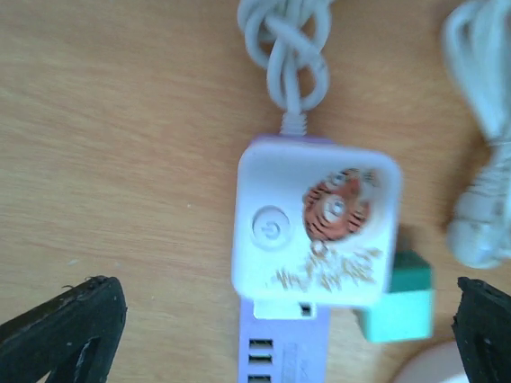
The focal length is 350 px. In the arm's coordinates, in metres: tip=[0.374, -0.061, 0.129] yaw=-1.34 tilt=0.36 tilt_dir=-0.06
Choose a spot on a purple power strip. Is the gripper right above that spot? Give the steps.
Purple power strip: at (283, 351)
Spot straight below the gripper: (280, 263)
Error right in the picture ≈ 0.006 m
Error up in the picture ≈ -0.074 m
Picture right, in the arm's axes = (cos(yaw), sin(yaw)) = (cos(-1.34), sin(-1.34)) = (0.229, -0.973)
Picture up, in the arm's axes = (-sin(yaw), cos(yaw)) = (0.973, 0.229)
Move = error right × picture right + error up × picture up = 0.006 × (0.229, -0.973) + (-0.074) × (0.973, 0.229) = (-0.071, -0.023) m
Goal = tip + move = (0.374, -0.061) + (-0.071, -0.023) = (0.303, -0.084) m
Length of the move = √((-0.071)² + (-0.023)²) = 0.075 m
Lined up (within 0.02 m)? 0.075 ≥ 0.02, so no
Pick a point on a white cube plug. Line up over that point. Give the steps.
White cube plug: at (315, 226)
Spot straight below the gripper: (280, 263)
Error right in the picture ≈ 0.011 m
Error up in the picture ≈ 0.013 m
Picture right, in the arm's axes = (cos(yaw), sin(yaw)) = (cos(-1.34), sin(-1.34)) = (0.229, -0.973)
Picture up, in the arm's axes = (-sin(yaw), cos(yaw)) = (0.973, 0.229)
Move = error right × picture right + error up × picture up = 0.011 × (0.229, -0.973) + 0.013 × (0.973, 0.229) = (0.015, -0.008) m
Goal = tip + move = (0.374, -0.061) + (0.015, -0.008) = (0.389, -0.069) m
Length of the move = √(0.015² + (-0.008)²) = 0.017 m
Lined up before the move (within 0.02 m)? 0.017 < 0.02, so yes
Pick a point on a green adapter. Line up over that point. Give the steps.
Green adapter: at (400, 307)
Spot straight below the gripper: (280, 263)
Error right in the picture ≈ 0.073 m
Error up in the picture ≈ -0.052 m
Picture right, in the arm's axes = (cos(yaw), sin(yaw)) = (cos(-1.34), sin(-1.34)) = (0.229, -0.973)
Picture up, in the arm's axes = (-sin(yaw), cos(yaw)) = (0.973, 0.229)
Move = error right × picture right + error up × picture up = 0.073 × (0.229, -0.973) + (-0.052) × (0.973, 0.229) = (-0.034, -0.083) m
Goal = tip + move = (0.374, -0.061) + (-0.034, -0.083) = (0.340, -0.144) m
Length of the move = √((-0.034)² + (-0.083)²) = 0.090 m
Lined up before the move (within 0.02 m)? 0.090 ≥ 0.02, so no
